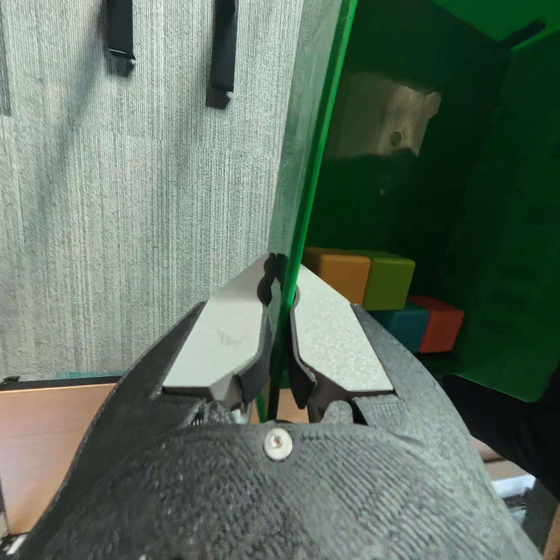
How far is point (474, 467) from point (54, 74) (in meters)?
1.298

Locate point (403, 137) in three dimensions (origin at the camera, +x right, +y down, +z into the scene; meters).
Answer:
(0.098, -0.112, 0.185)

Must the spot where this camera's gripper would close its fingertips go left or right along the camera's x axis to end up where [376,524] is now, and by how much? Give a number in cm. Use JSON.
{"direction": "right", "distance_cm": 1.7}

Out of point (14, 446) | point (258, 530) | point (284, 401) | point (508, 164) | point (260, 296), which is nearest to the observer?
point (258, 530)

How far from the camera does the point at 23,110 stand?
0.781 metres

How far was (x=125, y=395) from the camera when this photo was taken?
63 millimetres

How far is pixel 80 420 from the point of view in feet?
2.927

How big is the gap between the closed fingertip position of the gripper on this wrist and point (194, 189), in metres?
0.915

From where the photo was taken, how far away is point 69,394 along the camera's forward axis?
0.869 m

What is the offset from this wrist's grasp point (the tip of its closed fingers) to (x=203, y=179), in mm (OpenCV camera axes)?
(-302, -383, 779)

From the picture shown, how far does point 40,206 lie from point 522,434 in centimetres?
132.4

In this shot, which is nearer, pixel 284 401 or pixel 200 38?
pixel 284 401

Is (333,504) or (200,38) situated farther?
(200,38)

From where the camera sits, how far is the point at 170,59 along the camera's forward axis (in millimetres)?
842

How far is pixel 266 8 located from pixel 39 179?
103.6 centimetres

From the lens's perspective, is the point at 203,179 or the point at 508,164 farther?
the point at 203,179

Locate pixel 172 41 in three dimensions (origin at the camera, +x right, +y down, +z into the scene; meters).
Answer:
(-0.381, -0.845, 0.834)

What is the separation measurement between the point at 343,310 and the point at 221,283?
96.4 centimetres

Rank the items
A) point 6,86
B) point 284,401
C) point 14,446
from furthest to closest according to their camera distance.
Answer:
point 14,446, point 6,86, point 284,401

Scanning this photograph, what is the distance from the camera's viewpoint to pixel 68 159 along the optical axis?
82.9 cm

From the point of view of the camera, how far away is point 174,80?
85.5cm

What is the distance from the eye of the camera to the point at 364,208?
191mm

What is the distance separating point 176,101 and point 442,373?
3.687 feet

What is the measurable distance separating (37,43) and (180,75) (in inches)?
17.03

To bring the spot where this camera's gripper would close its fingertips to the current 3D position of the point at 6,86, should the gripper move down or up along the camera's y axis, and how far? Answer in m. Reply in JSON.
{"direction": "up", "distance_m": 0.613}

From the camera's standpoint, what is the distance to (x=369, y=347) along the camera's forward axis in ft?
0.251

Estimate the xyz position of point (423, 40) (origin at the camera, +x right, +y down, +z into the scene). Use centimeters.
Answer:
(10.2, -17.1, 16.8)
